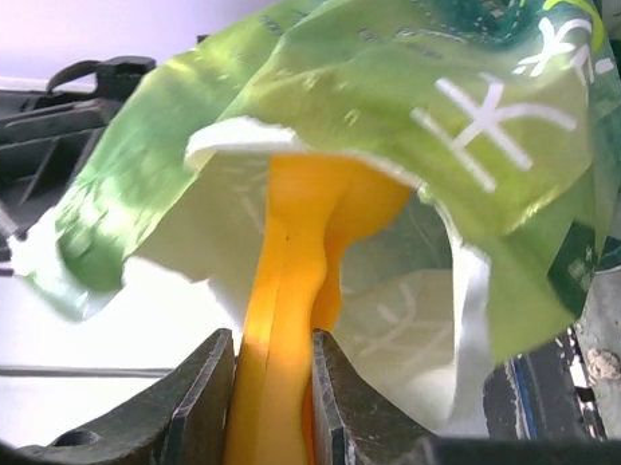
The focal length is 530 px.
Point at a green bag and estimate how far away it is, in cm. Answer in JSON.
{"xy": [460, 74], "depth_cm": 12.7}
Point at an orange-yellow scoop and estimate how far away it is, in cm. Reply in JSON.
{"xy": [326, 201], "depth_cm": 16.7}
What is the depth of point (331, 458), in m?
0.073
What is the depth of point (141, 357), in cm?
262.1
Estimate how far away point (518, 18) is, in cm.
14.5
